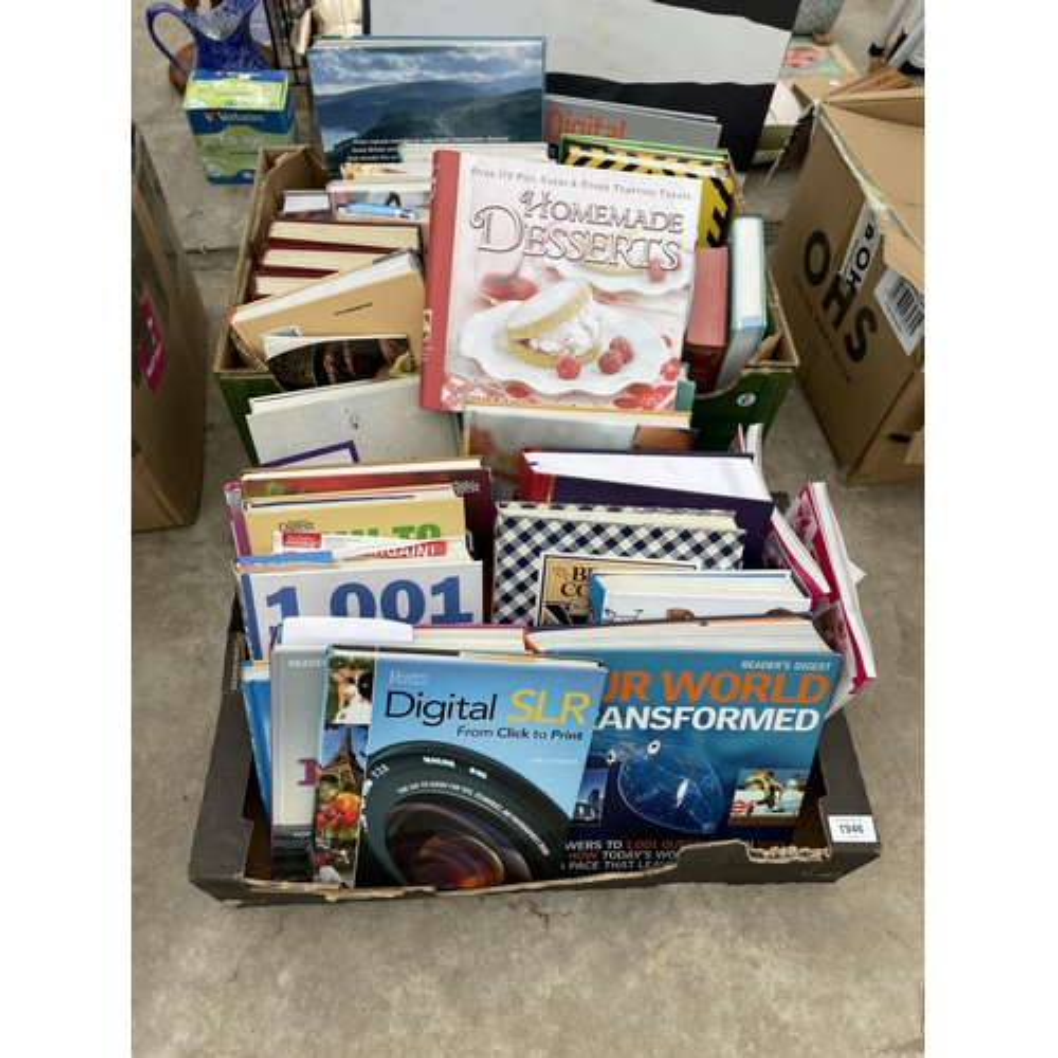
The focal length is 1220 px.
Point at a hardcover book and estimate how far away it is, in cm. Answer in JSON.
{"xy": [695, 735], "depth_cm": 100.9}
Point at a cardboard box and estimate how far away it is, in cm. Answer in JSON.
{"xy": [697, 864], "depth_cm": 102.6}
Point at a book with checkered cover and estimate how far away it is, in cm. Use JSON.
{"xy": [595, 544], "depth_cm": 102.5}
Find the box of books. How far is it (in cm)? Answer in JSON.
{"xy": [475, 788], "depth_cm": 98.8}
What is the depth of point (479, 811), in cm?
100.3
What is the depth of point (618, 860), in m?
1.086
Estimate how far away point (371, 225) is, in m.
1.222
